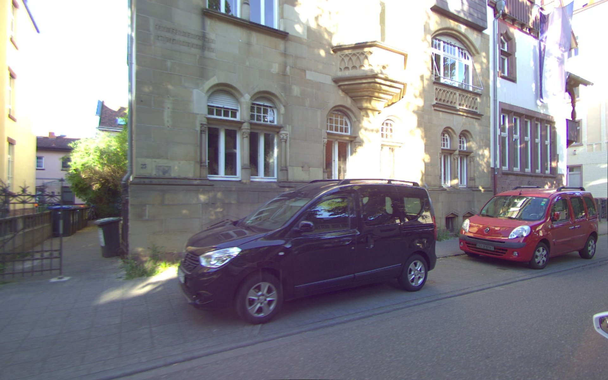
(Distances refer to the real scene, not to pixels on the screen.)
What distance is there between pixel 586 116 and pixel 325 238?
3531cm

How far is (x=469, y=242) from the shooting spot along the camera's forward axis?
7.90m

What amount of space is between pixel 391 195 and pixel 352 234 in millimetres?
1004

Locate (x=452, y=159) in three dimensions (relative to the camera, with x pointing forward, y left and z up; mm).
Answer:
(11771, -5539, 1176)

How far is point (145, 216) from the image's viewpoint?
6.11 m

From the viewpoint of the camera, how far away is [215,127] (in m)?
7.27

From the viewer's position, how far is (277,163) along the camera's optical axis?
7838 millimetres

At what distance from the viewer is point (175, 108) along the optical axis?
257 inches

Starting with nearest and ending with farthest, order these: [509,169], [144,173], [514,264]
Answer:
1. [144,173]
2. [514,264]
3. [509,169]

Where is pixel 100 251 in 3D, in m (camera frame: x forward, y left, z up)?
(7.62, 5.04, -1.39)

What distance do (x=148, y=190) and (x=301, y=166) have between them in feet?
11.7

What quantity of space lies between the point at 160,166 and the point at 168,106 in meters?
1.23

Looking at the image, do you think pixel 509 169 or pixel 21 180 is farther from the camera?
pixel 21 180

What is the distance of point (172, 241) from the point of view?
636 cm

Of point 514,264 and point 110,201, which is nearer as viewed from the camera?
point 514,264

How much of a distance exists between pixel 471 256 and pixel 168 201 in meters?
7.47

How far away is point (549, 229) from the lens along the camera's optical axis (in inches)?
290

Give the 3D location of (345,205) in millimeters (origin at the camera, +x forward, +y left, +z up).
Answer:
(4645, -584, -188)

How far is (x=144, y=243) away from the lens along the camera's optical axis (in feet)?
20.1

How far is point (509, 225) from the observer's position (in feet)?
23.6

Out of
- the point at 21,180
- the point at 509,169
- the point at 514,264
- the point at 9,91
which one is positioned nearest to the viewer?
the point at 514,264

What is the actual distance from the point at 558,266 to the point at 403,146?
4956mm

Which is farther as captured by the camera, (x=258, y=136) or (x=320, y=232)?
(x=258, y=136)
